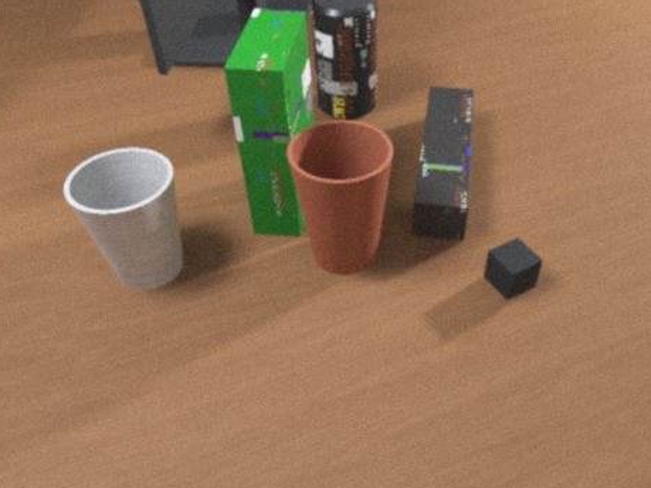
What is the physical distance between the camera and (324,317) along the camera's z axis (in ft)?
1.614

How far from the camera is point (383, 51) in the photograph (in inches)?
31.32

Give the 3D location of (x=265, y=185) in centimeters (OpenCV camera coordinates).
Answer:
(-4.8, -4.9, 52.1)

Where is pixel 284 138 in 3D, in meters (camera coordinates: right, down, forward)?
(-0.031, -0.081, 0.486)

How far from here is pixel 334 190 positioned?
446 mm

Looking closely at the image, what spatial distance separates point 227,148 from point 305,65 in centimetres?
16.3

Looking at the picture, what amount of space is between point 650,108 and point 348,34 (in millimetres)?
352

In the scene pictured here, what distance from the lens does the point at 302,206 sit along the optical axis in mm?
484

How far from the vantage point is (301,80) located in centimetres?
51.5

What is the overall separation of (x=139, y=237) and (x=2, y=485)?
18.1 cm

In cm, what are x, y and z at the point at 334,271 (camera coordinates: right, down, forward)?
(0.8, 2.3, 52.2)

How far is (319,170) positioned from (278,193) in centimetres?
4.0

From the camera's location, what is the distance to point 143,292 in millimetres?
521

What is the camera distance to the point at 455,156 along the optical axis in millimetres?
567

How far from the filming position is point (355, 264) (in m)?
0.514

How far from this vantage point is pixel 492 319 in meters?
0.480
